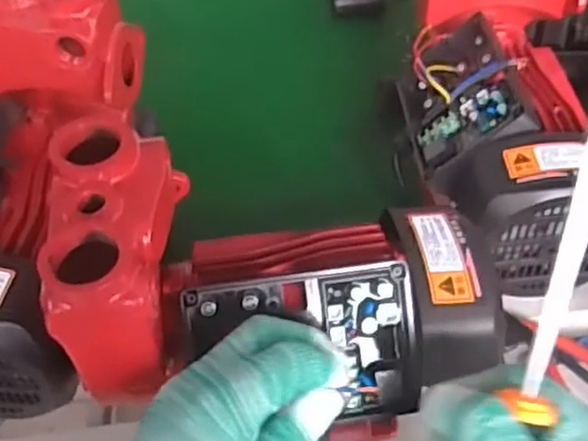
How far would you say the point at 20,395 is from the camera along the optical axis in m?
0.437

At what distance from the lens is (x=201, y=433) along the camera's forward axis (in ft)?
0.970

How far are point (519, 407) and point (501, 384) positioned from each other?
0.021m

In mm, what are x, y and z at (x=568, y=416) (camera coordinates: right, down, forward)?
(124, 89, 307)

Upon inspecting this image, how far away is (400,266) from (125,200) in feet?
0.495

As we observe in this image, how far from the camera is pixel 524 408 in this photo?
0.305 meters

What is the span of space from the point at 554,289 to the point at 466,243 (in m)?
0.113

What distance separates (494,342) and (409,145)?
0.188 meters

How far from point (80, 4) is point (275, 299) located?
9.11 inches

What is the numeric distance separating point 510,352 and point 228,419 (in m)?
0.264

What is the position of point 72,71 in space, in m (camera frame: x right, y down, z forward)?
(-0.146, -0.098, 0.460)

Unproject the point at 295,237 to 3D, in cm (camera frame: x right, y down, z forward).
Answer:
(0.1, 1.1, 44.7)

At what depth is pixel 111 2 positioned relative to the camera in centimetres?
46.7

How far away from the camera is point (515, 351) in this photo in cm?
48.7

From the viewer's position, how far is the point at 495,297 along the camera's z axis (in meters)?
0.394

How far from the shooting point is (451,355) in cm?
39.2

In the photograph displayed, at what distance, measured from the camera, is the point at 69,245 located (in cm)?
31.8

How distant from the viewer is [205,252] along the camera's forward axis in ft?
1.424
